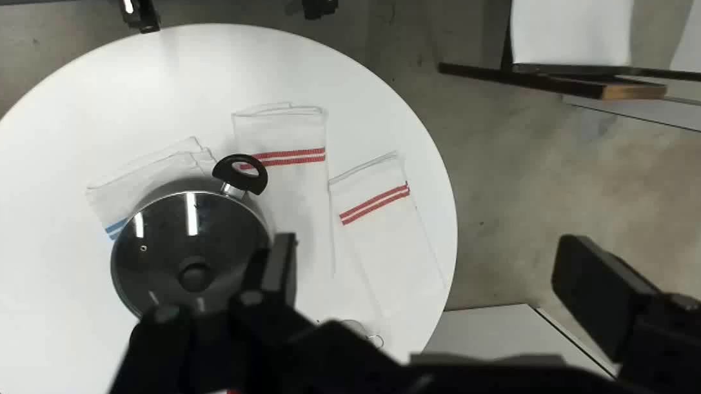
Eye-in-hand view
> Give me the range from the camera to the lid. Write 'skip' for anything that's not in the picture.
72.2cm
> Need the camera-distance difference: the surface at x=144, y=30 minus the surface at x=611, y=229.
-159.2cm
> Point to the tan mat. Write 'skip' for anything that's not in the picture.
skip
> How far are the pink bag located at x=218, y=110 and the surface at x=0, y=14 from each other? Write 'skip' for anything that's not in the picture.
skip
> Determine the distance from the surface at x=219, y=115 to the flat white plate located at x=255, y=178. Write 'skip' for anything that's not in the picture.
skip
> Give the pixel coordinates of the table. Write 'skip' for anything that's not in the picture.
x=17, y=189
